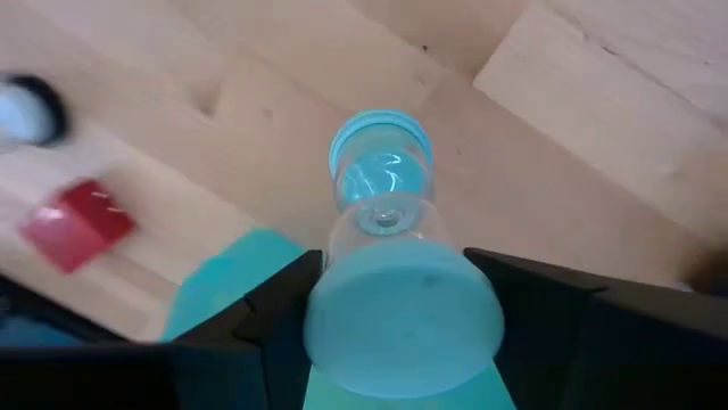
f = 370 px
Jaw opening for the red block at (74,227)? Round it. approx. 2 inches
